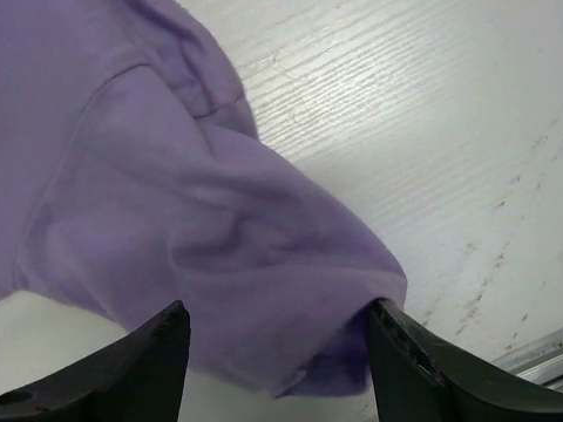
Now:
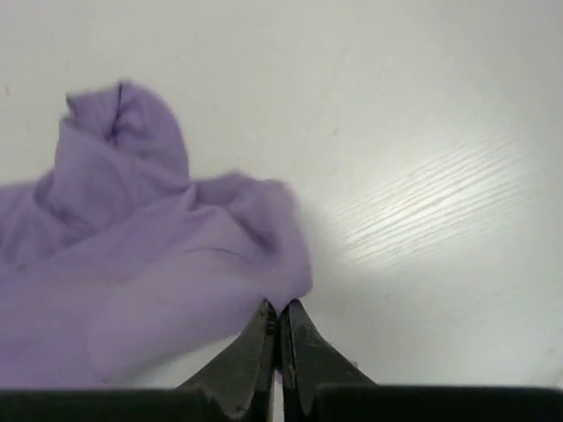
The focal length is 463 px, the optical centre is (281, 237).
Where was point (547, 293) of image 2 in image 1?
[465, 142]
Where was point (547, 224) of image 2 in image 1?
[467, 5]
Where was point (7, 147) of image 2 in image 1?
out of view
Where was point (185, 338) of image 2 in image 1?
out of view
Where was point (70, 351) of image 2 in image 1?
out of view
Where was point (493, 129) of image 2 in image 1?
out of view
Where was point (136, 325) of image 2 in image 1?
out of view
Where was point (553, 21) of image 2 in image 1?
out of view
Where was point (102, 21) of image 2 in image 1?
out of view
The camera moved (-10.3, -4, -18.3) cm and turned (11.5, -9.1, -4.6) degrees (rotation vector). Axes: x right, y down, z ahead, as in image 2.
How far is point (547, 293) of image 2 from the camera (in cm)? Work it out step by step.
Match in image 1: (465, 142)
Lens distortion: small
Without the rotation = (465, 142) rotated by (-11.5, 9.1, 4.6) degrees = (556, 251)
Disparity in y = 251 - 293 = -42 px
Pixels from centre = 251 - 237 = 14 px
Depth = (focal length * move down - pixels from centre * move ahead) / disparity = (463 * (-4) - 14 * (-18.3)) / (-42) = (-1852 - (-256.2)) / (-42) = -1595.8 / (-42) = 38.0 cm
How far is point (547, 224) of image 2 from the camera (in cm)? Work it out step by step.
Match in image 1: (467, 5)
Lens distortion: small
Without the rotation = (467, 5) rotated by (-11.5, 9.1, 4.6) degrees = (556, 117)
Disparity in y = 117 - 224 = -107 px
Pixels from centre = 117 - 237 = -120 px
Depth = (focal length * move down - pixels from centre * move ahead) / disparity = (463 * (-4) - (-120) * (-18.3)) / (-107) = (-1852 - 2196) / (-107) = -4048 / (-107) = 37.8 cm
